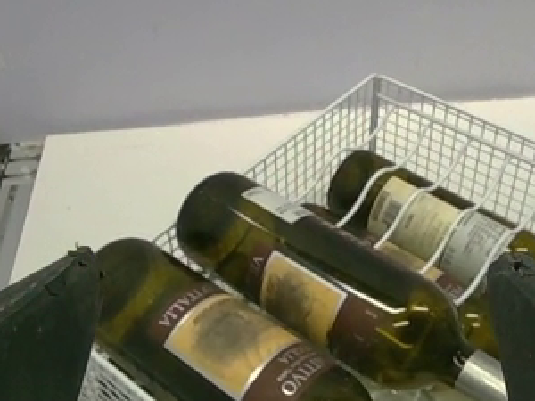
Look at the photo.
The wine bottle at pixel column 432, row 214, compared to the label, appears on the right side in the image.
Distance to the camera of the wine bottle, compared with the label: farther.
